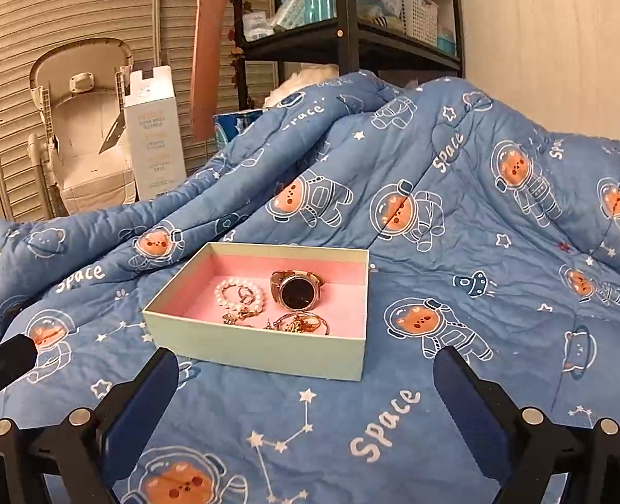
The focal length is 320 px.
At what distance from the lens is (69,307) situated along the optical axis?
0.293 metres

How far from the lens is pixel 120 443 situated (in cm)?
6.0

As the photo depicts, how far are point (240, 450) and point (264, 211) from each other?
309 mm

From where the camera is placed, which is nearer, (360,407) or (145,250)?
(360,407)

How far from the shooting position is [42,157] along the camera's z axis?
912mm

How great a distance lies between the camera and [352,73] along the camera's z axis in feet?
1.962

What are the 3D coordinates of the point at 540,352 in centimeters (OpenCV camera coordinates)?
(22.7, 9.7, 24.2)

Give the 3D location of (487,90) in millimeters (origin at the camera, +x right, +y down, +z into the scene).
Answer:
(747, -680, 1062)

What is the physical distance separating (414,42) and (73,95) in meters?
1.317

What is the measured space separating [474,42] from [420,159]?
1.125 metres

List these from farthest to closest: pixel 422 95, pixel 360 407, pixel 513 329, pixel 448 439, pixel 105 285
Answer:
pixel 422 95 > pixel 105 285 > pixel 513 329 > pixel 360 407 > pixel 448 439

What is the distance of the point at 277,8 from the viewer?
157.4cm

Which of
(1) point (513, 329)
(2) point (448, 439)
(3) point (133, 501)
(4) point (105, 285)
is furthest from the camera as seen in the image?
(4) point (105, 285)

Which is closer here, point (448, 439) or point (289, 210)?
point (448, 439)

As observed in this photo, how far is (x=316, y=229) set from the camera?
42.8cm

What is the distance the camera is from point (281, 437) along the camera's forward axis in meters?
0.201

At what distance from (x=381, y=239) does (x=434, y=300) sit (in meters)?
0.114

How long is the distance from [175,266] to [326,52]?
0.809 meters

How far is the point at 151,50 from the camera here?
1.175 meters

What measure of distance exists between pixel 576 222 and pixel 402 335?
1.077 ft

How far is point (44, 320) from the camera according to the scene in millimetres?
265

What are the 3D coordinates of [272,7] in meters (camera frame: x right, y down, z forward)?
(-0.226, -1.538, 1.566)

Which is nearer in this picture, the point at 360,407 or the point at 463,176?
the point at 360,407
